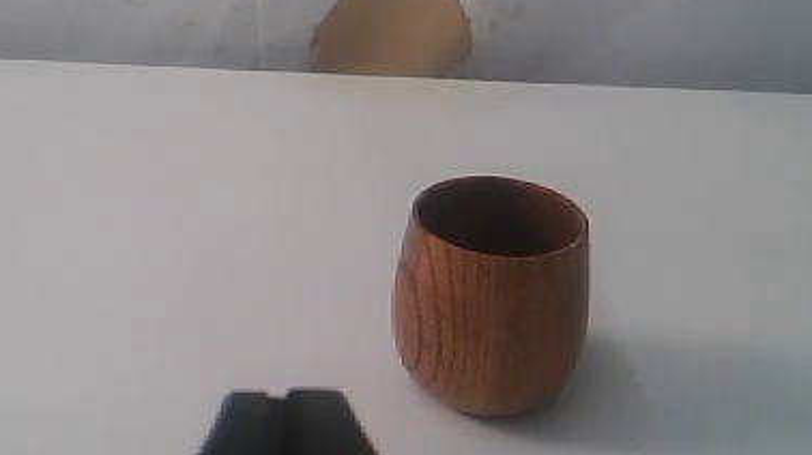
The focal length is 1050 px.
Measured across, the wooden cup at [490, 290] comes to seventy-two millimetres.
